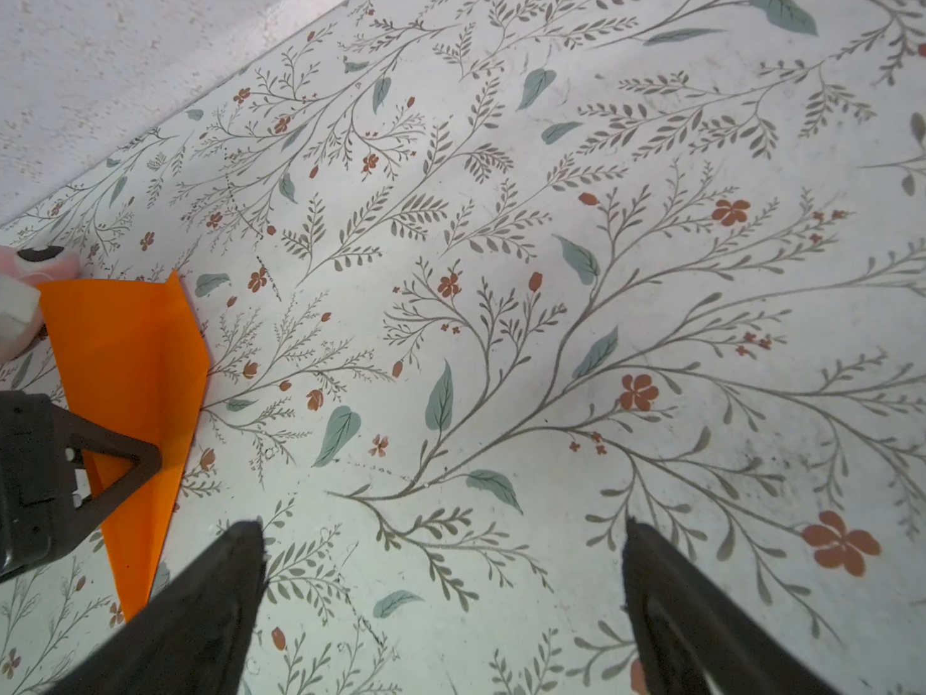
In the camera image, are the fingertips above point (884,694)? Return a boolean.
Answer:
true
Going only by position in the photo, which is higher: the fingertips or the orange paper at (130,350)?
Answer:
the orange paper at (130,350)
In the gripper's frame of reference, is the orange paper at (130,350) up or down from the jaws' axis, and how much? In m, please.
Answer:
down: 0.060 metres
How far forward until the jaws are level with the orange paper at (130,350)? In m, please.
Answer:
roughly 0.174 metres
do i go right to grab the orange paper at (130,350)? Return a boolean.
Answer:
false
